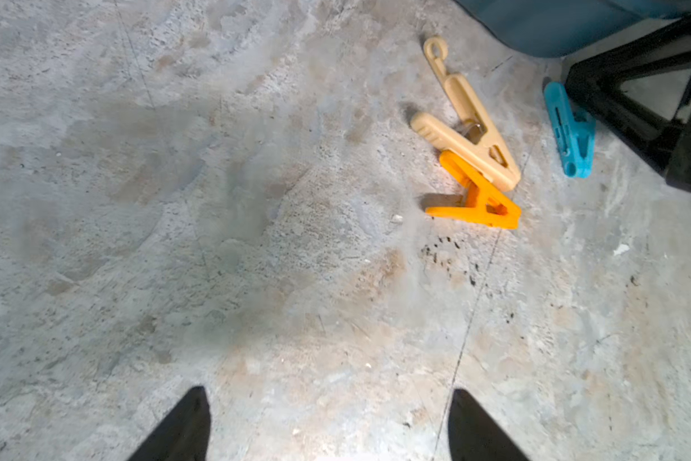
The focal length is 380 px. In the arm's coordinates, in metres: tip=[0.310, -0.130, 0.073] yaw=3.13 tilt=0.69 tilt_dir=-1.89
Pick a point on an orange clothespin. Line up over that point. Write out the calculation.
Orange clothespin: at (487, 207)
Spot straight below the gripper: (291, 343)
Gap right in the picture: about 0.097 m
Gap up in the picture: about 0.055 m
Picture right, in the arm's axes = (cos(yaw), sin(yaw)) = (cos(3.13), sin(3.13)) = (-1.000, 0.012)
Picture up, in the arm's axes = (-sin(yaw), cos(yaw)) = (-0.012, -1.000)
Move = gap right * picture right + gap up * picture up = 0.097 * (-1.000, 0.012) + 0.055 * (-0.012, -1.000) = (-0.098, -0.054) m
New position = tip + move = (0.310, -0.130) + (-0.098, -0.054) = (0.212, -0.184) m
Length of the move = sqrt((-0.098)^2 + (-0.054)^2) = 0.112 m
Lined up before moving (within 0.02 m)? 0.112 >= 0.02, so no
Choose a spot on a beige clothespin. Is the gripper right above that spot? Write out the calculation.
Beige clothespin: at (483, 148)
Spot straight below the gripper: (291, 343)
Gap right in the picture: about 0.087 m
Gap up in the picture: about 0.079 m
Picture right, in the arm's axes = (cos(yaw), sin(yaw)) = (cos(3.13), sin(3.13)) = (-1.000, 0.012)
Picture up, in the arm's axes = (-sin(yaw), cos(yaw)) = (-0.012, -1.000)
Move = gap right * picture right + gap up * picture up = 0.087 * (-1.000, 0.012) + 0.079 * (-0.012, -1.000) = (-0.088, -0.078) m
New position = tip + move = (0.310, -0.130) + (-0.088, -0.078) = (0.222, -0.208) m
Length of the move = sqrt((-0.088)^2 + (-0.078)^2) = 0.118 m
Lined up (within 0.02 m)? 0.118 >= 0.02, so no
